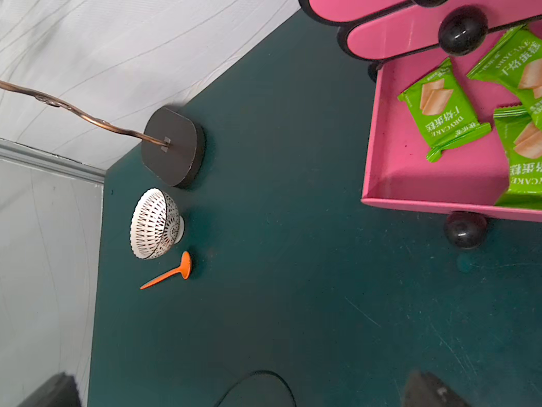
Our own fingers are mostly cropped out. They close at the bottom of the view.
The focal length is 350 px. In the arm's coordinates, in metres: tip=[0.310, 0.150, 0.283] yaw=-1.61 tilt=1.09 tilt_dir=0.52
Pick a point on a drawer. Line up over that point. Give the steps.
Drawer: pixel (423, 179)
Spot straight below the gripper: (480, 372)
Offset right in the image ≈ -0.009 m
Offset up in the image ≈ 0.157 m
Image right, in the arm's axes = (cos(yaw), sin(yaw)) = (cos(-1.61), sin(-1.61)) = (-0.039, -0.999)
Image up, in the arm's axes = (-sin(yaw), cos(yaw)) = (0.999, -0.039)
Move = offset right * image right + offset up * image up = -0.009 * (-0.039, -0.999) + 0.157 * (0.999, -0.039) = (0.157, 0.003) m
New position = tip + move = (0.310, 0.150) + (0.157, 0.003) = (0.467, 0.153) m
Distance to move = sqrt(0.157^2 + 0.003^2) = 0.157 m
Lined up before moving (within 0.02 m)? 0.157 >= 0.02, so no
